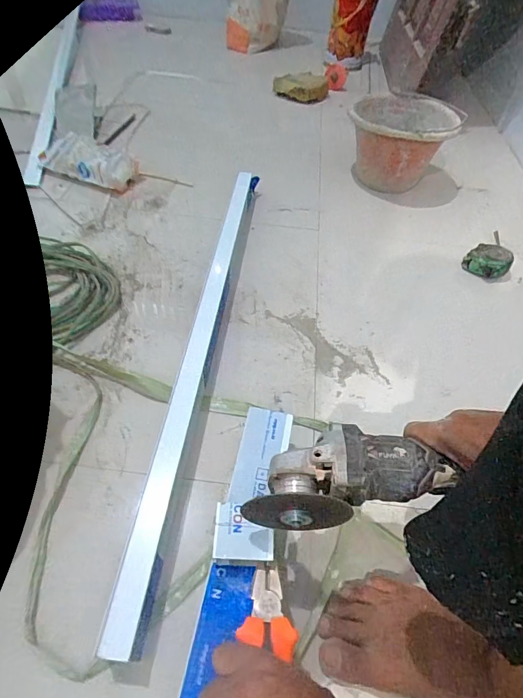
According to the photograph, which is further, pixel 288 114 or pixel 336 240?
pixel 288 114

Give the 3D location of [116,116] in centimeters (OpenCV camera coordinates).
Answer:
(-40.8, -65.6, 111.7)

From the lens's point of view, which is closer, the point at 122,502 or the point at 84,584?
the point at 84,584

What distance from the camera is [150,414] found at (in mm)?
586

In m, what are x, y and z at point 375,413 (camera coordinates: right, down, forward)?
(0.179, 0.101, 0.620)

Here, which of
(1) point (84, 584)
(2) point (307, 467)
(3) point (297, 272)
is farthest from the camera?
(3) point (297, 272)

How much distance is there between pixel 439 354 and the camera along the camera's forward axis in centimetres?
69.9

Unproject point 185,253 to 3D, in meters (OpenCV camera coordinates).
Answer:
(-0.157, -0.195, 0.811)

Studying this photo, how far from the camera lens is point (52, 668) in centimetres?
39.9

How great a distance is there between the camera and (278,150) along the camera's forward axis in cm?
142.6

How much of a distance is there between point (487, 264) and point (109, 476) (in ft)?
2.62

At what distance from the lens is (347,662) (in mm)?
407

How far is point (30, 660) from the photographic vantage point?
40.0 centimetres

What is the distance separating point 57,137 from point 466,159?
3.755 ft

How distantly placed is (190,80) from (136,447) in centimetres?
127.9

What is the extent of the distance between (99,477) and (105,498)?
2.9 centimetres

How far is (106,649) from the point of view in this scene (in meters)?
0.37

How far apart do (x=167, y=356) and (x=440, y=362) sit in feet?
1.54

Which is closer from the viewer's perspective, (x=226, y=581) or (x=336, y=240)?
(x=226, y=581)

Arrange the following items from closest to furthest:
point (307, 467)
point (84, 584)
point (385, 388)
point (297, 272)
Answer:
point (307, 467) < point (84, 584) < point (385, 388) < point (297, 272)

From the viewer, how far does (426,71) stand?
113.4cm

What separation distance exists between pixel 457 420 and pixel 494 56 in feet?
4.25

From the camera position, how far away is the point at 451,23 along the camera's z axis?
1.04 m
